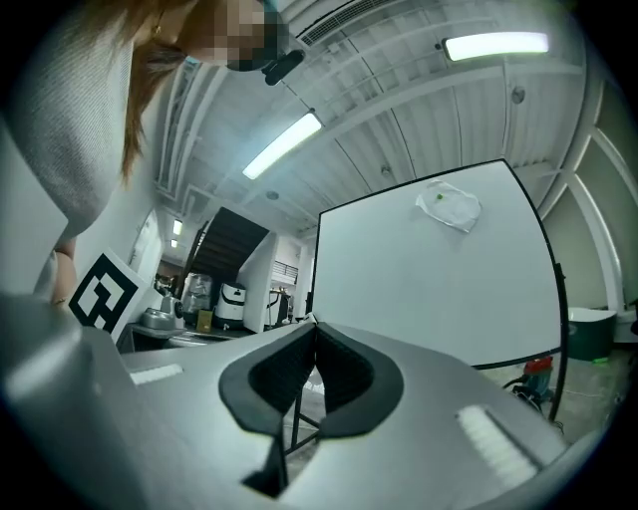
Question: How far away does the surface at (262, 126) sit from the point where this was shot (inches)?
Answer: 51.4 in.

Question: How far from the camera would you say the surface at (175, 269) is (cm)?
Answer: 493.3 cm.

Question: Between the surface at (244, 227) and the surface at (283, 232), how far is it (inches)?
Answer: 33.6 in.

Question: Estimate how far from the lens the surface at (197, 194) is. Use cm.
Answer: 211.2 cm.

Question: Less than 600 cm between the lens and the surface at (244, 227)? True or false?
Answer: True.

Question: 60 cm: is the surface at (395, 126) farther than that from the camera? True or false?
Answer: True.

